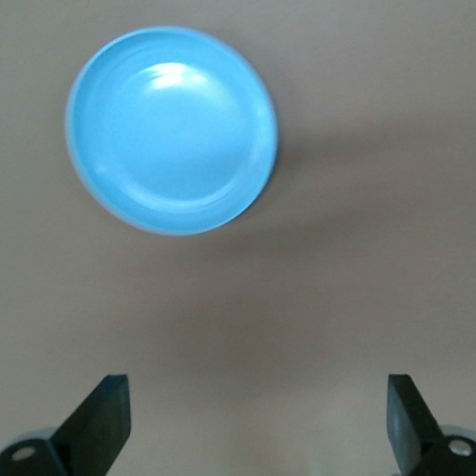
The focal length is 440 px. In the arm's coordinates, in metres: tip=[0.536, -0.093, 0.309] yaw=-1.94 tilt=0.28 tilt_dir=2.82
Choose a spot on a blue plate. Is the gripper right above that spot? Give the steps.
Blue plate: pixel (170, 130)
Going straight down, the gripper lands at: (272, 171)
Gap right in the image ~ -0.100 m
Gap up in the image ~ 0.045 m
Image right, in the arm's axes = (cos(yaw), sin(yaw)) = (cos(-1.94), sin(-1.94)) = (-0.361, -0.933)
Image up, in the arm's axes = (-sin(yaw), cos(yaw)) = (0.933, -0.361)
Move = gap right * image right + gap up * image up = -0.100 * (-0.361, -0.933) + 0.045 * (0.933, -0.361) = (0.078, 0.077) m
Target = tip + move = (0.536, -0.093) + (0.078, 0.077) = (0.614, -0.016) m
Distance to move = sqrt(0.078**2 + 0.077**2) = 0.110 m
Lined up (within 0.02 m)? 0.110 >= 0.02, so no
